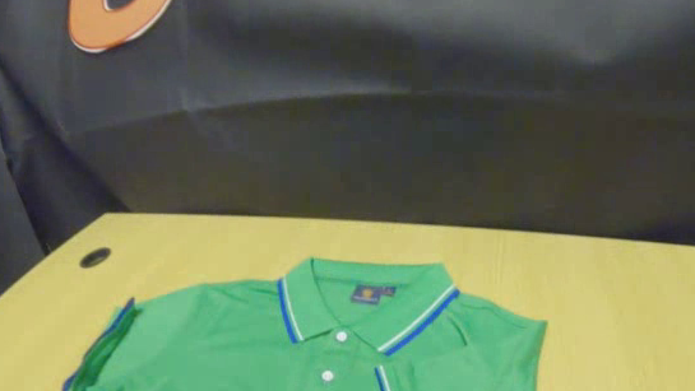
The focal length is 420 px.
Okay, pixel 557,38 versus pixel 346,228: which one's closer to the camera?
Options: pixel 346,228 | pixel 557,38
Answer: pixel 557,38
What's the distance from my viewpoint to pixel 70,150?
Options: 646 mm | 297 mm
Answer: 646 mm
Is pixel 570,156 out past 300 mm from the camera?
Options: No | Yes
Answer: Yes
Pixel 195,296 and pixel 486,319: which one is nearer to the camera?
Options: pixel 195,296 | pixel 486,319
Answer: pixel 486,319
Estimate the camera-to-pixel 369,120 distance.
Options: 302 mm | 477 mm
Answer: 477 mm
